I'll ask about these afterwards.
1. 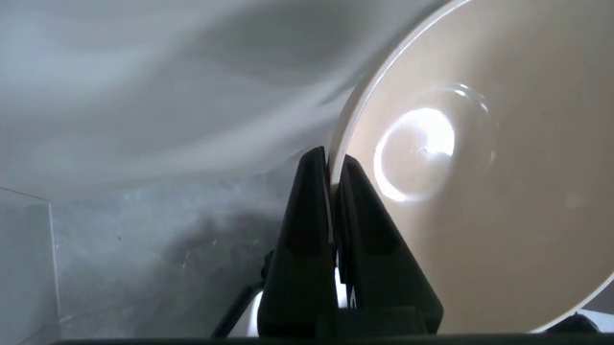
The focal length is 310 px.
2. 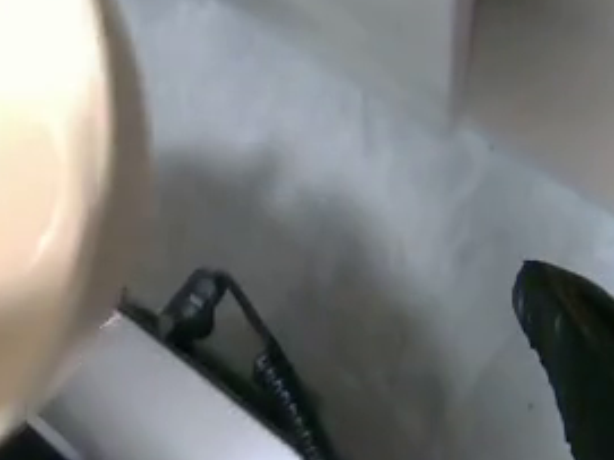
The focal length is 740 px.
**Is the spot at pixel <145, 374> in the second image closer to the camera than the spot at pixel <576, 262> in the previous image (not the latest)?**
Nope

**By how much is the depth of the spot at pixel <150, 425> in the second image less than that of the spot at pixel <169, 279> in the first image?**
244 mm

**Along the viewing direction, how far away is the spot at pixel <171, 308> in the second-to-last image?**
674 mm

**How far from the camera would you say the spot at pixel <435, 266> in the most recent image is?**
652 mm

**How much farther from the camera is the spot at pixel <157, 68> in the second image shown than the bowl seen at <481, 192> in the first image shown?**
541 mm

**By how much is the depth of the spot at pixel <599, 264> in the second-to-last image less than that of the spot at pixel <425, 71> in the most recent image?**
304 mm

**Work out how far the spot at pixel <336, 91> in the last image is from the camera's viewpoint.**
679 mm

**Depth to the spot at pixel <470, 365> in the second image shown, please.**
641 mm

